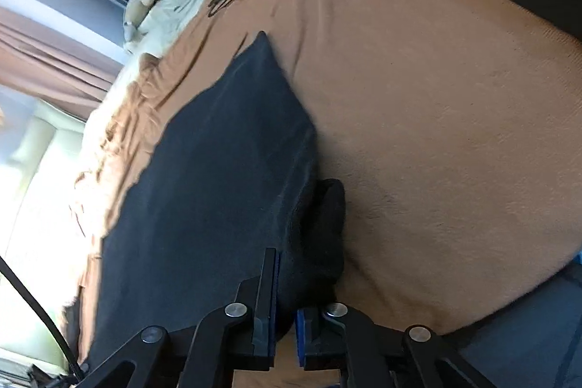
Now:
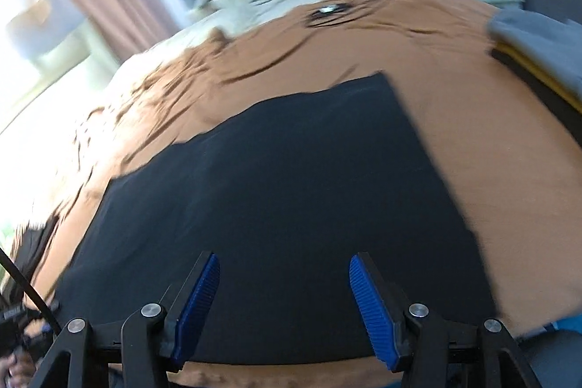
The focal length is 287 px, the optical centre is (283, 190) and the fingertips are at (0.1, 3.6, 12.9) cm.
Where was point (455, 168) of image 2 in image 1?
[336, 111]
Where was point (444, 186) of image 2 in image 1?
[317, 141]
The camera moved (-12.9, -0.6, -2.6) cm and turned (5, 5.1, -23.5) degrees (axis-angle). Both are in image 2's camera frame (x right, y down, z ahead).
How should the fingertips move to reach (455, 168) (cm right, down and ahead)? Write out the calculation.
In image 1: (336, 111)
Lens distortion: too large to triangulate
Depth by eye ≈ 23.1 cm
Right of the camera ≈ 15.9 cm
Down from the camera ≈ -2.0 cm
Offset = (right, down, depth) - fingertips = (15.9, -2.0, 23.1) - (0.1, 3.6, 12.9) = (15.8, -5.6, 10.2) cm
Would closing now pinch that exact spot? no
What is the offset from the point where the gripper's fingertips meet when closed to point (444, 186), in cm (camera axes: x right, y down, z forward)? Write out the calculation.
In image 1: (317, 141)
Lens distortion: too large to triangulate
Depth by eye ≈ 22.4 cm
Right of the camera ≈ 14.2 cm
Down from the camera ≈ -0.4 cm
Offset = (right, down, depth) - fingertips = (14.2, -0.4, 22.4) - (0.1, 3.6, 12.9) = (14.1, -4.0, 9.5) cm
Would closing now pinch that exact spot? no
